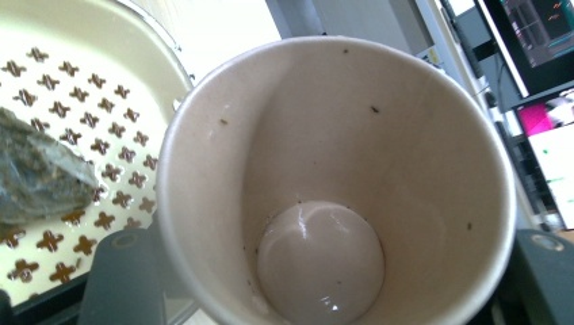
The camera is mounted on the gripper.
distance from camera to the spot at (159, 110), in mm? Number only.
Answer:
151
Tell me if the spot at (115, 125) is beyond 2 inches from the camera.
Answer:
Yes.
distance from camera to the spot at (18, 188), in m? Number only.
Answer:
0.096
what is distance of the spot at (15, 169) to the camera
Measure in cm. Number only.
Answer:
9.6
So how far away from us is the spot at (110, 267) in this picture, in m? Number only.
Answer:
0.059
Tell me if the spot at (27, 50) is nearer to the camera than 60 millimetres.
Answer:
No.
